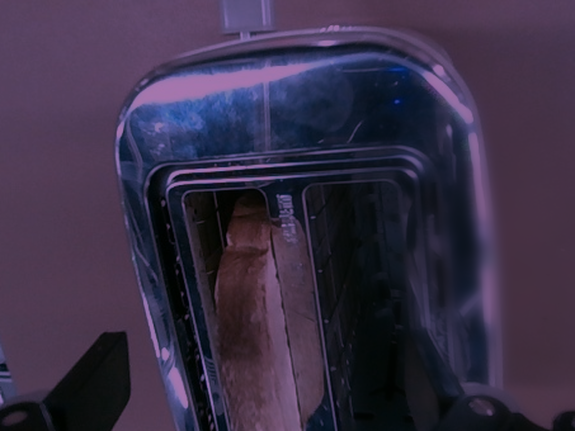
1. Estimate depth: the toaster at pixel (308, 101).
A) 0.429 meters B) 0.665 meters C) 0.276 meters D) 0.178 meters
D) 0.178 meters
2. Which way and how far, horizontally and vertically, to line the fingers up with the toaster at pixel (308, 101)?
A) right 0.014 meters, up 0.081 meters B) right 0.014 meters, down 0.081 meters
A) right 0.014 meters, up 0.081 meters
